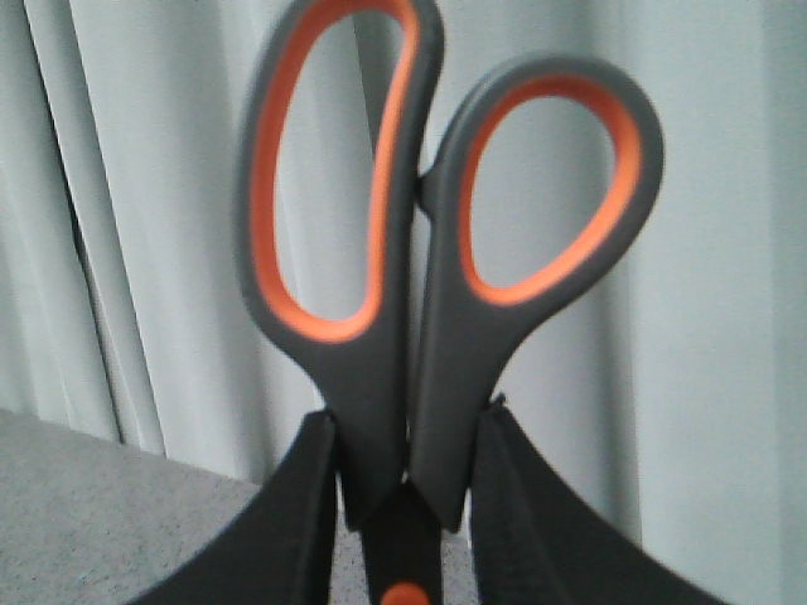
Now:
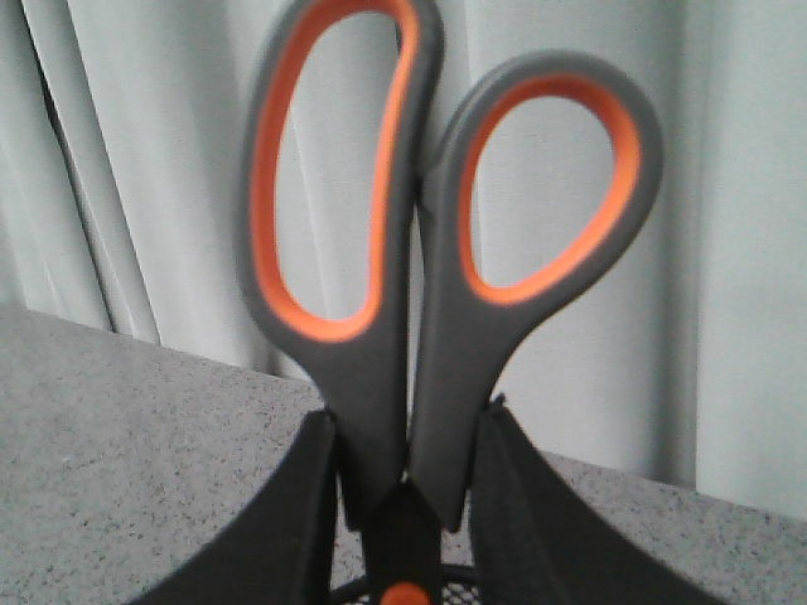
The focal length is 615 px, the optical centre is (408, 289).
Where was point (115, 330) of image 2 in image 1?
[124, 443]
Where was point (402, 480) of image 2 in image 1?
moved
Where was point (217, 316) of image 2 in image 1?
[220, 432]
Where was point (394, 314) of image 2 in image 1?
moved
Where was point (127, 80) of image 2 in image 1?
[151, 229]
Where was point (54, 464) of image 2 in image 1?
[72, 580]
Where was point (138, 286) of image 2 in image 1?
[148, 402]
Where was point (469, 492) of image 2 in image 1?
on the gripper
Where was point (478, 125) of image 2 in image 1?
moved
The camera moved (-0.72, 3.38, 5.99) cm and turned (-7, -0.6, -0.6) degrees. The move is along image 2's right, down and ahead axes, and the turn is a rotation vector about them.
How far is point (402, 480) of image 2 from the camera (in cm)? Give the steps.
Same point in image 1: it moved, so can't triangulate
Depth by eye ≈ 11.1 cm
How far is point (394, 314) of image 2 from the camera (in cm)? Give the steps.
Same point in image 1: it moved, so can't triangulate
Depth by eye ≈ 10.8 cm
